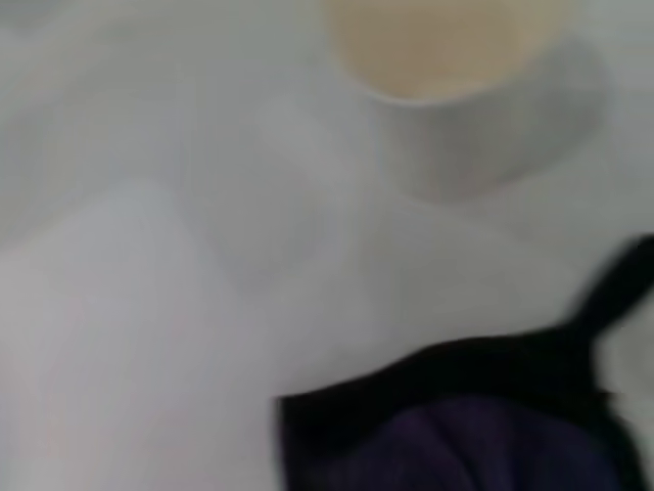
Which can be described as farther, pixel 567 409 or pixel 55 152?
pixel 55 152

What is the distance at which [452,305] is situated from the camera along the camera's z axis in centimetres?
20.6

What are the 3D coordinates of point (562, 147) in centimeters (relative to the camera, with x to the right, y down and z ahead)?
(7.6, -3.3, 20.9)

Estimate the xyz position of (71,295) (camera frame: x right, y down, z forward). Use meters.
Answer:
(-0.102, 0.019, 0.241)

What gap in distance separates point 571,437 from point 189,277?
14.1 centimetres

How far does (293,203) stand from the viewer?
9.15 inches

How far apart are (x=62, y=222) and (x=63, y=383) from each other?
6.6cm

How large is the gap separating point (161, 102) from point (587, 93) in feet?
0.550

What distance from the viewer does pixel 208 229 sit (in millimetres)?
237

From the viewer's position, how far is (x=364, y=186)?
228 millimetres

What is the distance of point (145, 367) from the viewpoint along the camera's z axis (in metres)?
0.225

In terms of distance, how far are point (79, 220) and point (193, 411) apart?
0.310 feet

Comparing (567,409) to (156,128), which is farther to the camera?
(156,128)

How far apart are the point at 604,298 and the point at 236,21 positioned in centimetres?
18.6

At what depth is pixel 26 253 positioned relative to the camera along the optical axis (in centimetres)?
25.2

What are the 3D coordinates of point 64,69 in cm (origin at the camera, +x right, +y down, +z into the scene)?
(-12.2, -8.1, 28.4)

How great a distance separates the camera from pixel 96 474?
0.707 feet

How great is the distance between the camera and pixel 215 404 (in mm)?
214

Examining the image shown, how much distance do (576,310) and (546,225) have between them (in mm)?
30

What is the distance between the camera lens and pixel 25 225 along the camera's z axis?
0.257 metres
